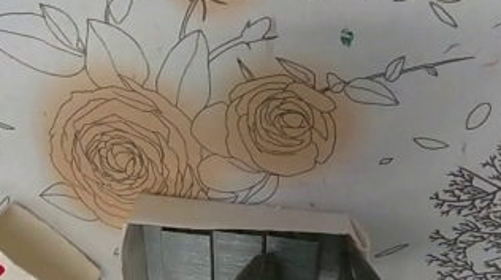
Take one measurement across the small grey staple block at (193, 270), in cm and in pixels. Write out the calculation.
Real size ~ 1.4 cm
Endpoints: (163, 271), (212, 270)
Size in pixels = sqrt((212 - 163)**2 + (271 - 270)**2) = 49 px
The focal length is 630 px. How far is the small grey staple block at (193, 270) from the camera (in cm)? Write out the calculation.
Distance from the camera = focal length * real size / size in pixels = 630 * 1.4 / 49 = 18.0 cm
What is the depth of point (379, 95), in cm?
13.8
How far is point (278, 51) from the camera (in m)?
0.14
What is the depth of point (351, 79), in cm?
13.7
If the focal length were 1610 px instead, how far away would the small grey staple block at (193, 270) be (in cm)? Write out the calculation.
Distance from the camera = focal length * real size / size in pixels = 1610 * 1.4 / 49 = 46.0 cm
